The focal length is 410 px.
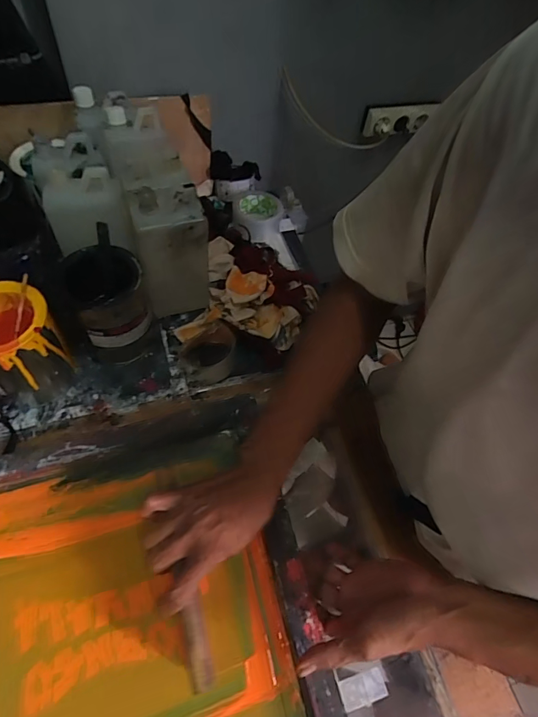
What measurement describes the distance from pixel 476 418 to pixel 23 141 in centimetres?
75.9

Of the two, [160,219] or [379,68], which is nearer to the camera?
[160,219]

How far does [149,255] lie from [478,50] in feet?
2.878

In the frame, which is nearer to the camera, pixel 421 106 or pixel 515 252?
pixel 515 252

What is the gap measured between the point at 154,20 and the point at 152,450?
0.739 m

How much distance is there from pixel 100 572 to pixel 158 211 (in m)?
0.432

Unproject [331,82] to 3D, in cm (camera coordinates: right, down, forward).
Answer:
(13.4, -59.2, 87.6)

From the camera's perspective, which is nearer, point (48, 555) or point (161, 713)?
point (161, 713)

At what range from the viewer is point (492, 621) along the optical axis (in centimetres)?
34.8

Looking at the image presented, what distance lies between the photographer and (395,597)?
0.379 m

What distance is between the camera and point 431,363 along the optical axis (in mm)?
361

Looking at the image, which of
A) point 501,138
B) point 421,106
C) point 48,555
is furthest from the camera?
point 421,106

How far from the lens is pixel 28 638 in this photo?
427 mm

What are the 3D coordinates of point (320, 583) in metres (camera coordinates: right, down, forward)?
(0.055, 0.241, 0.450)

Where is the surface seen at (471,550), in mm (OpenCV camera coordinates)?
(182, 172, 376)

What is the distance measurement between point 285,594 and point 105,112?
69.0 cm

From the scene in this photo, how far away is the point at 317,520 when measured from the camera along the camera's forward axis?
1.760 ft

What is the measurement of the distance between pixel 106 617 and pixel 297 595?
20.2cm

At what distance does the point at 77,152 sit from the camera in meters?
0.570

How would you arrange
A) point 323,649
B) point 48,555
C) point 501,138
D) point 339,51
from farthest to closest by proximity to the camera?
point 339,51 → point 48,555 → point 323,649 → point 501,138

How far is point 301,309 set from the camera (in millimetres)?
709

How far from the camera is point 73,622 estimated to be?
0.436 meters

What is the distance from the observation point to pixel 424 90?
95.5cm
